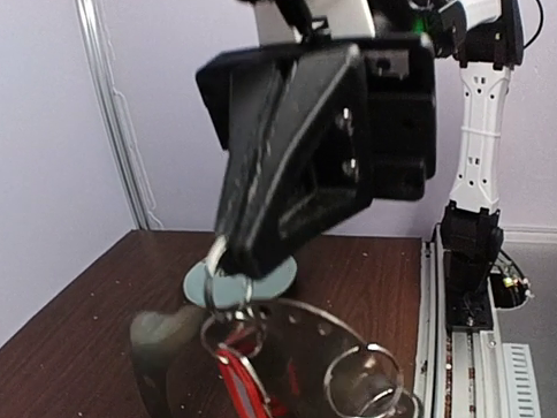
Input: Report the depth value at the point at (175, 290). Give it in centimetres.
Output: 67.5 centimetres
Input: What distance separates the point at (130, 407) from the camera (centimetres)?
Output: 43.4 centimetres
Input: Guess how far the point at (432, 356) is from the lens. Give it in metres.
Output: 0.452 metres
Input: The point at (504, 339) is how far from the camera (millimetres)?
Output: 446 millimetres
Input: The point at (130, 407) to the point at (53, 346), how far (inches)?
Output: 9.3 inches
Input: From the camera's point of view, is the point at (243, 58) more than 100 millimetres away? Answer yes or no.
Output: Yes
